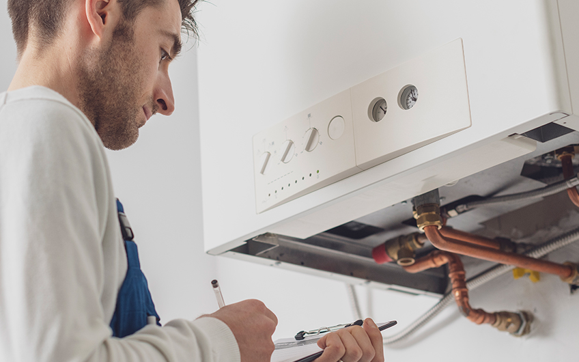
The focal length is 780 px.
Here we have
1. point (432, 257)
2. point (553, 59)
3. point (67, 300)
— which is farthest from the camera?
point (432, 257)

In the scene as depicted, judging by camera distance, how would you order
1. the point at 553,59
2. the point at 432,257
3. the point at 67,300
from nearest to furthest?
the point at 67,300, the point at 553,59, the point at 432,257

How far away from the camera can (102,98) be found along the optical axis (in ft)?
2.71

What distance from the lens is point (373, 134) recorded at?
3.05 feet

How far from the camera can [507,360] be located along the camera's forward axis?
1239 millimetres

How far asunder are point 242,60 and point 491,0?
17.1 inches

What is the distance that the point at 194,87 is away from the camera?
6.47 ft

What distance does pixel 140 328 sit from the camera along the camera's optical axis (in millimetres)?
656

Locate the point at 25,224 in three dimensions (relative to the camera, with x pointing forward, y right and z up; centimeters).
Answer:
(54, -19, -3)

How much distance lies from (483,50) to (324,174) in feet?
0.84

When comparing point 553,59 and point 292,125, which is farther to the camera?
point 292,125

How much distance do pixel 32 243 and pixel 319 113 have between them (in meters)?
0.54

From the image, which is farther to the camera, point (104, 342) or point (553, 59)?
point (553, 59)

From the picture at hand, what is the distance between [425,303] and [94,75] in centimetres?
79

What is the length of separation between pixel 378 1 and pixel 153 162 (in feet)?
3.06

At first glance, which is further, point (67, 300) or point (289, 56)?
point (289, 56)

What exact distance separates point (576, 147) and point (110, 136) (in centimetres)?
54

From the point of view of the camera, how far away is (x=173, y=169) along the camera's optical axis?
1.82 m

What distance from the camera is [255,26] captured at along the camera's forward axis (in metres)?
1.16

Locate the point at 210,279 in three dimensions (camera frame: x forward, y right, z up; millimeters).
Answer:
(1849, -188, -235)

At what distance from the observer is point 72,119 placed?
0.62m

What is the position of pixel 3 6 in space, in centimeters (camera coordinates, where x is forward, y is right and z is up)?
(151, -56, 34)

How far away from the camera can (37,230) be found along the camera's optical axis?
54 centimetres
